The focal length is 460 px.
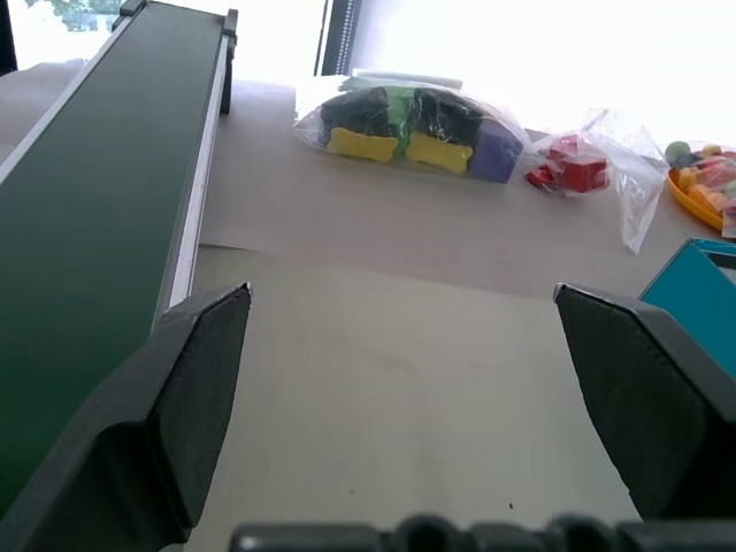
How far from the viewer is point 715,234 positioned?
0.534 metres

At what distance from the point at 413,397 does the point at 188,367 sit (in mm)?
205

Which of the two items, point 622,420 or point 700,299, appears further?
point 700,299

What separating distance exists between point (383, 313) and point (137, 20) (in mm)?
366

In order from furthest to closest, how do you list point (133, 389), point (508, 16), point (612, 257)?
1. point (508, 16)
2. point (612, 257)
3. point (133, 389)

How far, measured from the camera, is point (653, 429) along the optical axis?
0.229 ft

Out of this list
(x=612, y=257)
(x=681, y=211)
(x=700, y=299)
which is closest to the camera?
(x=700, y=299)

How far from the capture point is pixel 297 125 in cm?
45.9

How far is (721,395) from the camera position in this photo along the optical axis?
6.1 centimetres

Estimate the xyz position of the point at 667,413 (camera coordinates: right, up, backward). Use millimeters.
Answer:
(45, -20, -67)

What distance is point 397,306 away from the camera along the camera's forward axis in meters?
0.314

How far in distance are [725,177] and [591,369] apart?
65.2cm

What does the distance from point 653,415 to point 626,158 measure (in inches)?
19.99

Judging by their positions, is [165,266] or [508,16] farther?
[508,16]

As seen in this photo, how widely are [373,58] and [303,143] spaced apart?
420 millimetres

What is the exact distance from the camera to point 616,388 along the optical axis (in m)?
0.080

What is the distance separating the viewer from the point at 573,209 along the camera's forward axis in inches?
19.73

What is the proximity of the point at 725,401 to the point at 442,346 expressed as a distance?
236mm

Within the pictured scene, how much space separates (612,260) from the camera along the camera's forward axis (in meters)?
0.436

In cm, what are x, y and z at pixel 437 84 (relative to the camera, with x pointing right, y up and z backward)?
(7.6, 21.2, -49.6)

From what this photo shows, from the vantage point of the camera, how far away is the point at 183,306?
0.082 metres

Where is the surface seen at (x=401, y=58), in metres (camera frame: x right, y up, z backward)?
(0.060, 0.390, -0.800)

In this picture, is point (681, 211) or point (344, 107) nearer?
point (344, 107)
